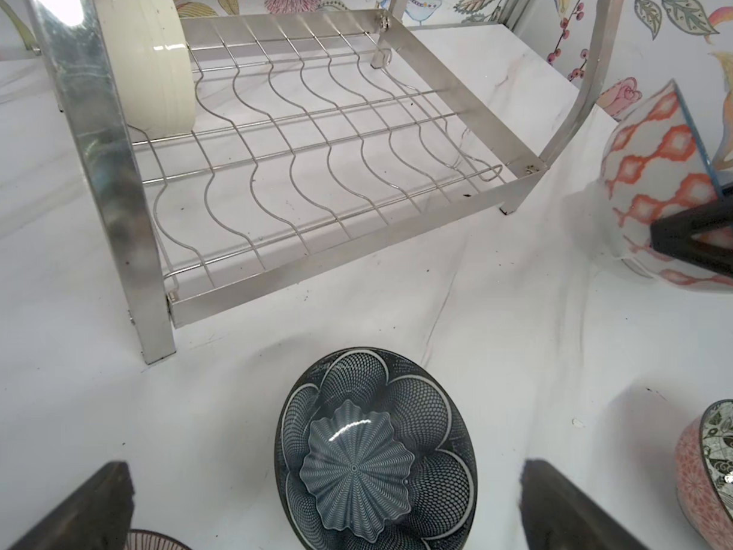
* **estimated depth of the spot at pixel (280, 101):** 0.453m
* **the spot at pixel (243, 109) observed depth:** 0.426m
* **the spot at pixel (368, 427) observed depth:** 0.277m
* **far object the spot at pixel (75, 129) vs the spot at pixel (238, 311):** The spot at pixel (238, 311)
* **distance the spot at pixel (673, 403) to the spot at pixel (280, 101):** 0.477m
* **nearest pick (the spot at pixel (673, 403), the spot at pixel (246, 489)):** The spot at pixel (246, 489)
